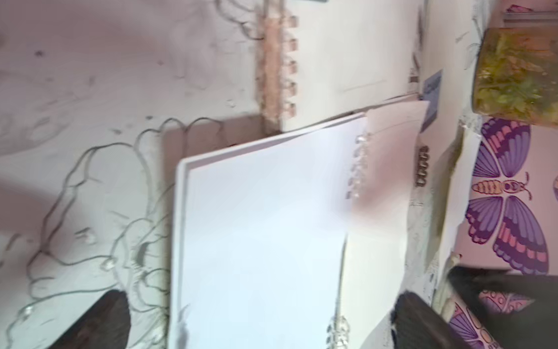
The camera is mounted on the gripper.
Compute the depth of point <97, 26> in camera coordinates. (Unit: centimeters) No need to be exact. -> Close to 9 centimeters.
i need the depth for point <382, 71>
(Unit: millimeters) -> 230 millimeters.
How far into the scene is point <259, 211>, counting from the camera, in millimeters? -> It's roughly 168 millimeters from the lens.
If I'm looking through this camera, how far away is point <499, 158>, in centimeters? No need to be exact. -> 74 centimeters or so.
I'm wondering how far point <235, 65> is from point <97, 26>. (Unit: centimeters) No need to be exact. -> My estimate is 6 centimeters.
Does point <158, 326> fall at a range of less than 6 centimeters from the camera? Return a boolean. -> false
